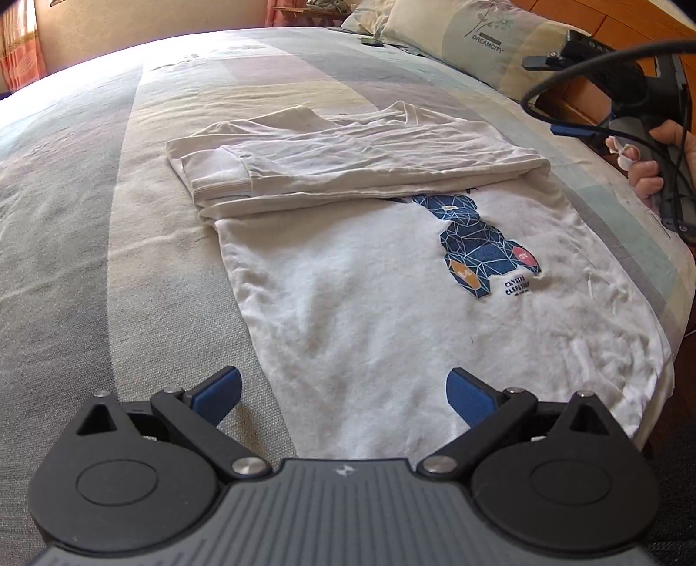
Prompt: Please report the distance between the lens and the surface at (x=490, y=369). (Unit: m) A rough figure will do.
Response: 0.18

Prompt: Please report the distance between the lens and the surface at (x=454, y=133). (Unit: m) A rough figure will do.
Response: 0.38

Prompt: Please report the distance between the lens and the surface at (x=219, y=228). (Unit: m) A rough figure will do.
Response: 0.19

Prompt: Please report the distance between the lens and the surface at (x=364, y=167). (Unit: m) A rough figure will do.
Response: 0.29

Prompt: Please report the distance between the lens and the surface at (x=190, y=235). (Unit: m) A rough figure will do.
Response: 0.21

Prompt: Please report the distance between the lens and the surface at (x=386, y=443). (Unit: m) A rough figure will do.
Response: 0.15

